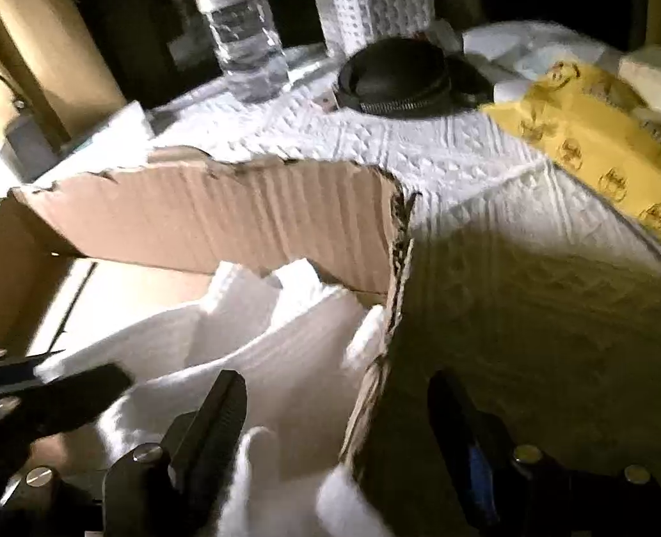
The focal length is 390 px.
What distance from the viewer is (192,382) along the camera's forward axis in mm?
126

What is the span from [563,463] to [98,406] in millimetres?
164

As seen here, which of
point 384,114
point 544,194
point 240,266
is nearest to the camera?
point 240,266

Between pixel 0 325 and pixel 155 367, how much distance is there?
0.574ft

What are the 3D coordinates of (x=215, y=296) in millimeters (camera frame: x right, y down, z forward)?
(-49, 12, 165)

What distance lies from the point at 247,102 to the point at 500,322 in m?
0.302

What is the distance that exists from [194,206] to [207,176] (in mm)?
20

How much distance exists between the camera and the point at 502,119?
203 millimetres

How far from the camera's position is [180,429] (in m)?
0.085

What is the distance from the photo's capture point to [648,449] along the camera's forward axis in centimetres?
10.4

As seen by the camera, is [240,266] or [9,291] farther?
[9,291]

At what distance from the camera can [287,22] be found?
430 millimetres

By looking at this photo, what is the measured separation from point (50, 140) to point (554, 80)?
1.396 feet

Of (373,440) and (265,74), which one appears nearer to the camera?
(373,440)

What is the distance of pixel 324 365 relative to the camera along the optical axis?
14.4 centimetres

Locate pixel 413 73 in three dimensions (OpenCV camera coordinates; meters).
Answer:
(0.057, -0.137, 0.249)

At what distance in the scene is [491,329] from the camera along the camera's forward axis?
0.515 ft

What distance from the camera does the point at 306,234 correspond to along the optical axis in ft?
0.525

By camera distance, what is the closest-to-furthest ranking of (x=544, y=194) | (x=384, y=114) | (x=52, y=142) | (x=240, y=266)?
(x=240, y=266) < (x=544, y=194) < (x=384, y=114) < (x=52, y=142)

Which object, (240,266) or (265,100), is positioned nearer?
(240,266)

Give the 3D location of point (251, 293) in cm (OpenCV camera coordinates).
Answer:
(-3.5, 1.1, 17.2)

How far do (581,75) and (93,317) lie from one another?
1.061ft

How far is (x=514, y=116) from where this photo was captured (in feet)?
0.634
